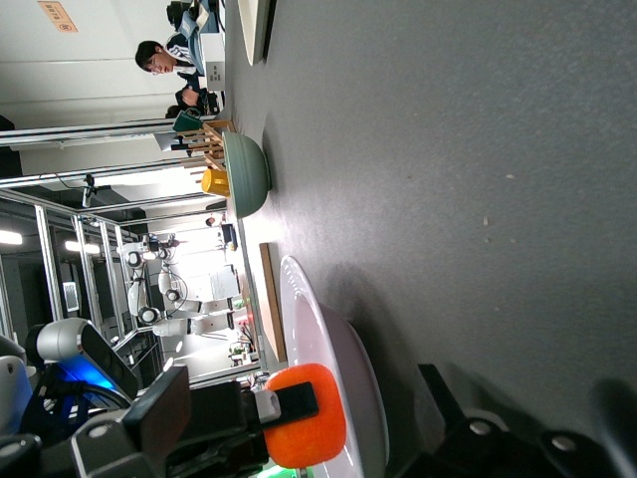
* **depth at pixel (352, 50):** 0.198 metres.
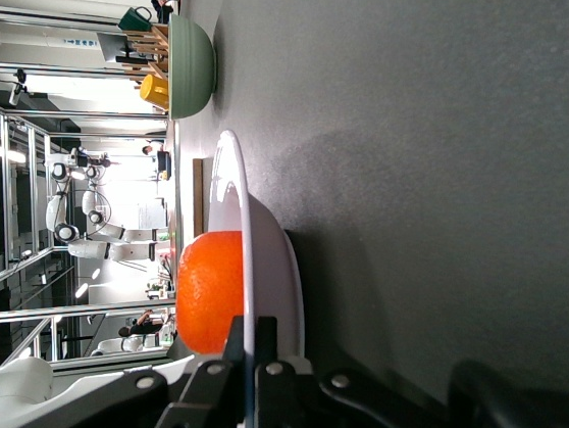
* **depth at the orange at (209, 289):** 0.182 metres.
